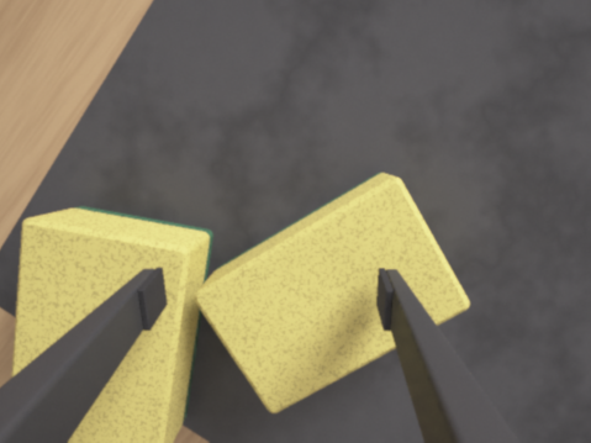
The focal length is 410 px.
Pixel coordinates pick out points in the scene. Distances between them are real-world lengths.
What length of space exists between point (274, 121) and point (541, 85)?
122mm

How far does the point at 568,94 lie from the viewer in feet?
0.592

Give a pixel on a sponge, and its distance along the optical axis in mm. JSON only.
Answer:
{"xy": [326, 291], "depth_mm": 161}

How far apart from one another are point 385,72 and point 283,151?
0.059m

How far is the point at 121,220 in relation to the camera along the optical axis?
18.7 cm

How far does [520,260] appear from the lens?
194mm

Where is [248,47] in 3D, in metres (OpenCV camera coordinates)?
(-0.021, -0.078, 0.185)

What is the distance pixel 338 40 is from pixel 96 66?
110 millimetres

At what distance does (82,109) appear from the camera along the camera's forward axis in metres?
0.194

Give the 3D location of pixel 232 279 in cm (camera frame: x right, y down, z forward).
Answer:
(-2.5, 2.3, 16.2)

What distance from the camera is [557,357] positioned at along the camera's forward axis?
20.1 centimetres

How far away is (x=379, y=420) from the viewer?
0.695 ft

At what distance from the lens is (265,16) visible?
18.3cm

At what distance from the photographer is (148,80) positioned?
0.190 m

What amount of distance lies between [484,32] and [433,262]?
0.106 meters
